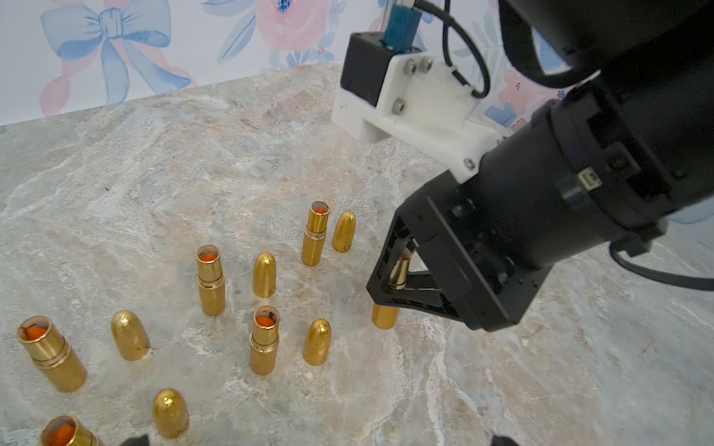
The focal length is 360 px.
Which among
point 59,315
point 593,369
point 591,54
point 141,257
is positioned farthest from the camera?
point 593,369

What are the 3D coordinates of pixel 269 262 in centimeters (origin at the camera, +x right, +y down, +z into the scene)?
(-7.1, 2.9, 27.7)

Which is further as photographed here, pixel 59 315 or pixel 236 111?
pixel 236 111

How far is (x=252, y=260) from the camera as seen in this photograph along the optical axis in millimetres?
318

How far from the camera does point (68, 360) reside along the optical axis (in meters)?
0.195

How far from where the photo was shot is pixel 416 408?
0.260 metres

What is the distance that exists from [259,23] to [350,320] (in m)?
0.463

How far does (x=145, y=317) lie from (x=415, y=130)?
0.232 metres

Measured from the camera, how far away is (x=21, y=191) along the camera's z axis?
0.309m

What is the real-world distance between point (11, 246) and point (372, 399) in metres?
0.316

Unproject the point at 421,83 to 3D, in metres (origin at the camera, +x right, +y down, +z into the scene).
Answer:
(0.032, -0.067, 0.194)

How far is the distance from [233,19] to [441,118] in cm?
45.6

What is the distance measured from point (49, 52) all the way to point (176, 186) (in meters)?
0.216

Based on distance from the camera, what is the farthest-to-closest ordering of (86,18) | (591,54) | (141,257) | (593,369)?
(86,18), (593,369), (141,257), (591,54)

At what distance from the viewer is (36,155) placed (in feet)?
1.127

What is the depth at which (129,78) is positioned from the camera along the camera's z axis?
1.499ft

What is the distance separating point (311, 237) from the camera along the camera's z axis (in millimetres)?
308

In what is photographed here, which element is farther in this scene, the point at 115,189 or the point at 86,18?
the point at 86,18

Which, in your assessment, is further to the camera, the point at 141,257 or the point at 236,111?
the point at 236,111

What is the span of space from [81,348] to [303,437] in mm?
167

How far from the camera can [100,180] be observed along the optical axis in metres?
0.340

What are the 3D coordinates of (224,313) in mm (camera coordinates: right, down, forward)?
(-108, 69, 276)

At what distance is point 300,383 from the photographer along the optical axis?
0.825ft
